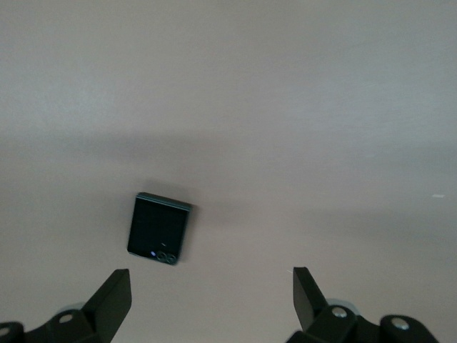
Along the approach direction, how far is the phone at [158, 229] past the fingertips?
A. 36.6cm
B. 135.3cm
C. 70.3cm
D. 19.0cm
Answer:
D
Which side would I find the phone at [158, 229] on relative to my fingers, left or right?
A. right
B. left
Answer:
B
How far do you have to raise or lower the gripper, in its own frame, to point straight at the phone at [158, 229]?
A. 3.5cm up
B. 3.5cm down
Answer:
B
